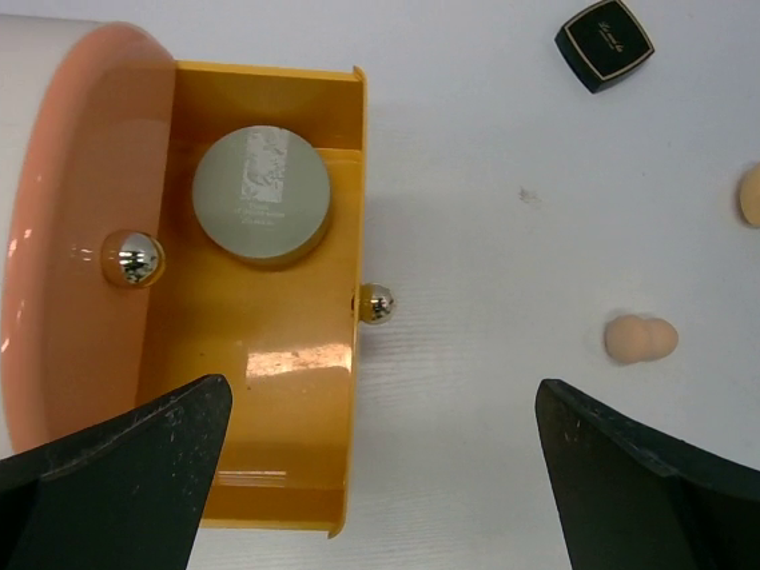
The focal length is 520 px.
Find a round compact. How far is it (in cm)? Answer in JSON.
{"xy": [261, 180], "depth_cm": 28.8}
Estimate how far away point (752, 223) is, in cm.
44.1
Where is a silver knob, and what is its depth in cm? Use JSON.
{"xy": [132, 254], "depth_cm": 19.3}
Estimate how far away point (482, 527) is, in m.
0.397
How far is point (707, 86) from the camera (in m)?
0.465
